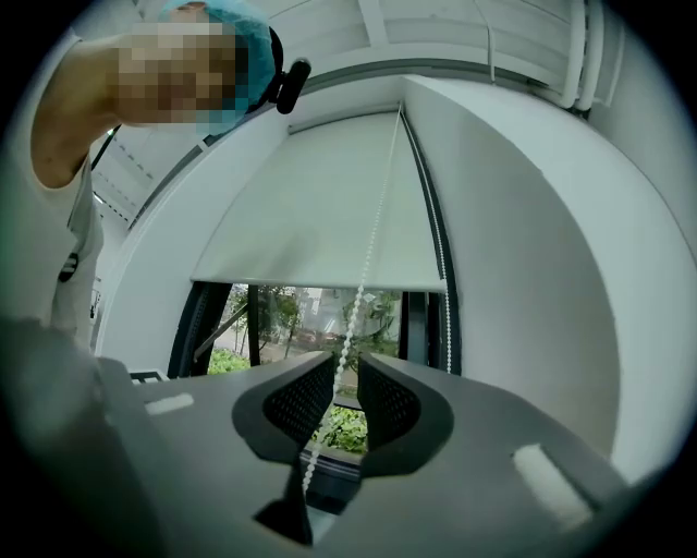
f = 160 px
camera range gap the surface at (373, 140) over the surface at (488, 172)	15.6 inches
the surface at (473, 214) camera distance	7.1 inches
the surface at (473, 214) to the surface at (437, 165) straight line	9.0 inches
